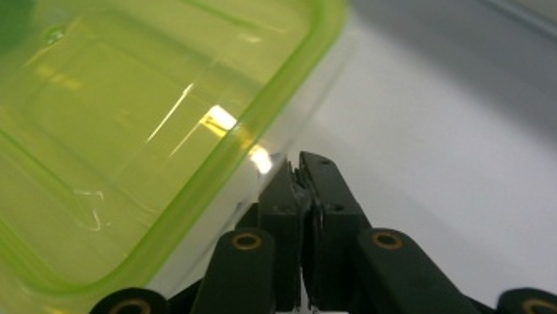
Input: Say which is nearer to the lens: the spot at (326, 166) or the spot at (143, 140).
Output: spot at (326, 166)
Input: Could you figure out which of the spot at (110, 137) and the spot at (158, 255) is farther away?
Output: spot at (110, 137)
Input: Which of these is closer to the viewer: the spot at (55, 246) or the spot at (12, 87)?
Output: spot at (55, 246)
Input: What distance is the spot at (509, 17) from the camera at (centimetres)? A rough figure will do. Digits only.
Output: 15
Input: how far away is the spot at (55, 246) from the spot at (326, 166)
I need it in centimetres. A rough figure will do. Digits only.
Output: 9
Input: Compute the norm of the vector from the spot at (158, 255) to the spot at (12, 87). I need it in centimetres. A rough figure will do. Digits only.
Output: 11
